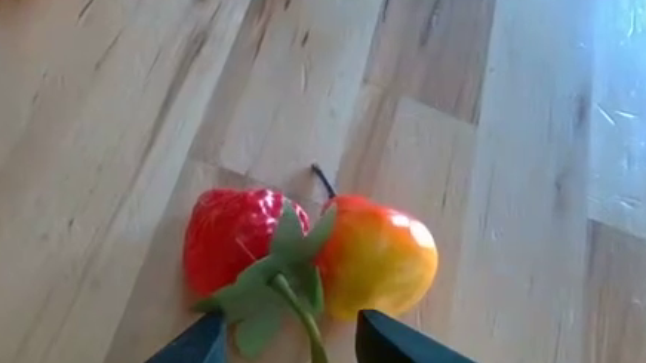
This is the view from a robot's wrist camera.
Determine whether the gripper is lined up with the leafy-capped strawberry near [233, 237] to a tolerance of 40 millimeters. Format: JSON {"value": true}
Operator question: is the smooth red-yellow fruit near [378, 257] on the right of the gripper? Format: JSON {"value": true}
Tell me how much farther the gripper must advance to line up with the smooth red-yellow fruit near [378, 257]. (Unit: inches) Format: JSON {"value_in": 0.4}
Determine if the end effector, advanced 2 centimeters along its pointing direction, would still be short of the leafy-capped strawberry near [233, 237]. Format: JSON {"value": false}
